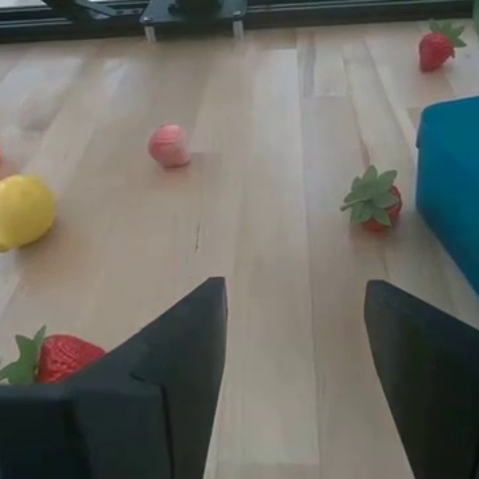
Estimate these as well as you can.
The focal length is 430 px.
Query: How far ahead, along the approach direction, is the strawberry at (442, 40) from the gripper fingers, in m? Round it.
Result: Around 0.36 m
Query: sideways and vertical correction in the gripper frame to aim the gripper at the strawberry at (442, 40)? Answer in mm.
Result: 170 mm right and 88 mm up
